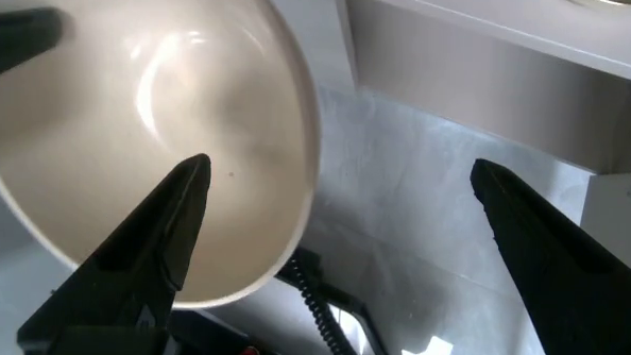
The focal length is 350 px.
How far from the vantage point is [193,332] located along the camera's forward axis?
58.3 cm

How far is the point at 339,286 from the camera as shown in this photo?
0.699 metres

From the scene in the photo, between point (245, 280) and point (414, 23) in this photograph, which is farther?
point (414, 23)

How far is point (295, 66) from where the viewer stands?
13.8 centimetres

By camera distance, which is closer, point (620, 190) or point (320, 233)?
point (620, 190)

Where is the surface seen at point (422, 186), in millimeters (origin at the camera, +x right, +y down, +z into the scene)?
(205, 17, 665)

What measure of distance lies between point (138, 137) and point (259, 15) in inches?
3.82

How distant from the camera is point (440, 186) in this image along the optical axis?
2.159ft

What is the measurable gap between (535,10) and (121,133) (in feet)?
1.028

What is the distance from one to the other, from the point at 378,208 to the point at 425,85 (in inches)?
9.85

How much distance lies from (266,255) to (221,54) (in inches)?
3.69

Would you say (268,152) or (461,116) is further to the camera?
(461,116)

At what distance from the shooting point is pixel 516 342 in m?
0.627

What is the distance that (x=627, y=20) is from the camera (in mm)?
261

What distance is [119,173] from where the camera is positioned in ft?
0.585

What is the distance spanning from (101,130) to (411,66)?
0.488 meters

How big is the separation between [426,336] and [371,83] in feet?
1.585

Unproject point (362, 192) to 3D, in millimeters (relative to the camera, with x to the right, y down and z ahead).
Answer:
(94, 30, 689)

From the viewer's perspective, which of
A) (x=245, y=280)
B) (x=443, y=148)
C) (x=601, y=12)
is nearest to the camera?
(x=245, y=280)

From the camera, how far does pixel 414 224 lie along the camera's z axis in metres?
0.668

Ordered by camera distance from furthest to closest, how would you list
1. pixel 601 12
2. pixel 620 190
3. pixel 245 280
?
pixel 620 190 → pixel 601 12 → pixel 245 280

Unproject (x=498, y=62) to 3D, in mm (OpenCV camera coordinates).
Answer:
(282, -178, 529)

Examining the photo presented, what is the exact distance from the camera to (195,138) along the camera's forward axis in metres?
0.184
